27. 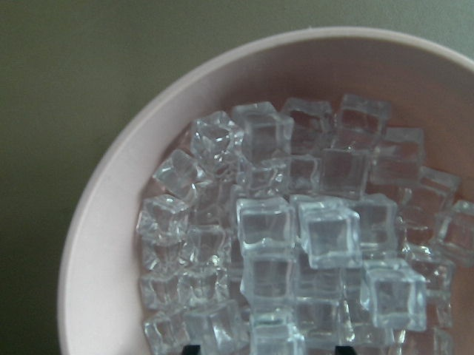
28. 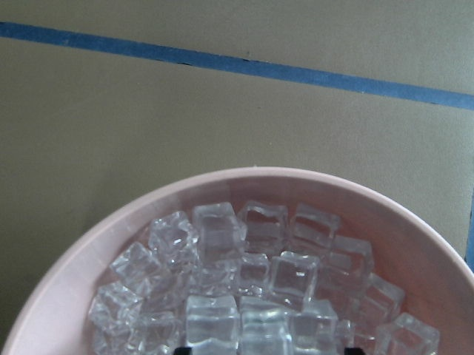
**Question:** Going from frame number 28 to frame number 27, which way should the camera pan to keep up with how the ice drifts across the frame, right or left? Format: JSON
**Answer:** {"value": "right"}

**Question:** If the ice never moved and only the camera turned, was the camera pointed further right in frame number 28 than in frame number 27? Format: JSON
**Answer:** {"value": "yes"}

